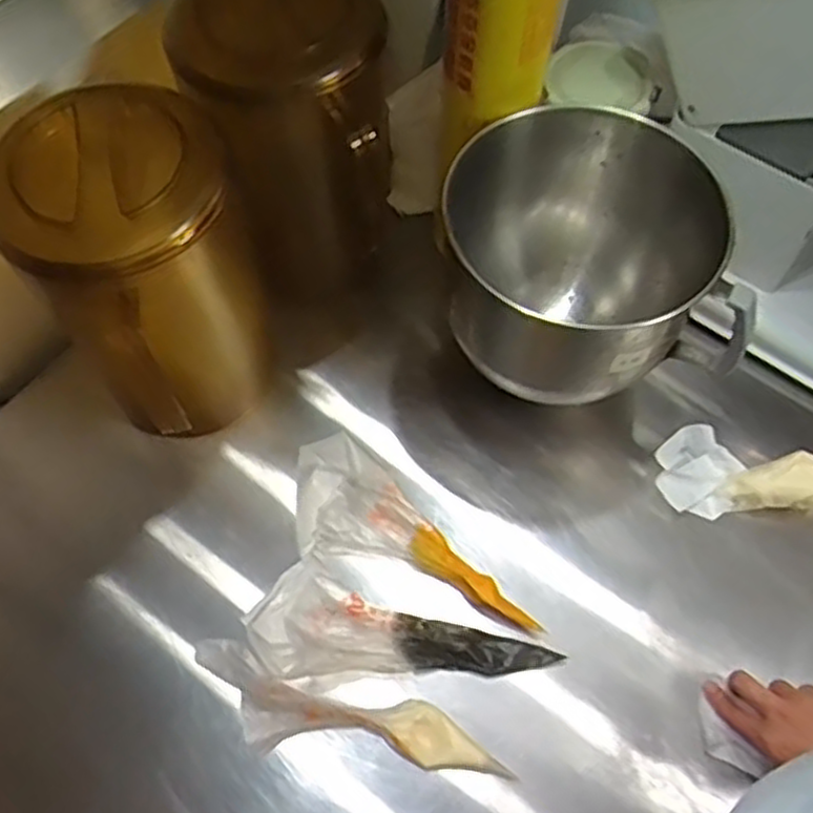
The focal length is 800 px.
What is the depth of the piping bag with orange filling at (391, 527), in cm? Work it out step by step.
Edges: (336, 433), (534, 634)
True size: about 24.7 cm
Size in the image = sqrt((534 - 336)^2 + (634 - 433)^2) = 282 px
Distance from the camera = focal length * true size / size in the image = 800 * 24.7 / 282 = 70.1 cm
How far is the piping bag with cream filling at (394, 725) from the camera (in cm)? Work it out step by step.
Edges: (199, 663), (494, 757)
True size: about 24.3 cm
Size in the image = sqrt((494 - 199)^2 + (757 - 663)^2) = 310 px
Distance from the camera = focal length * true size / size in the image = 800 * 24.3 / 310 = 62.7 cm
